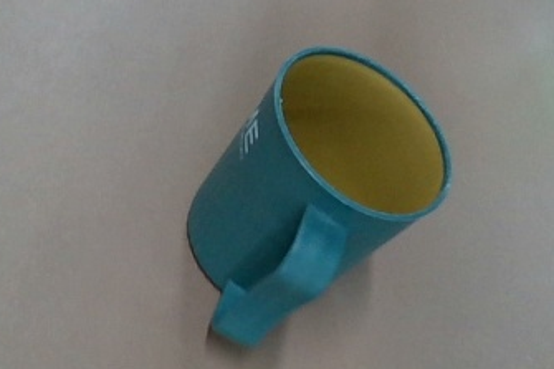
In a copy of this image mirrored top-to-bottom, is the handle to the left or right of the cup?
left

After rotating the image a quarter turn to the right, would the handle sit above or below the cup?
above

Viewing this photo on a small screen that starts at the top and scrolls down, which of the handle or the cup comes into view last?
the handle

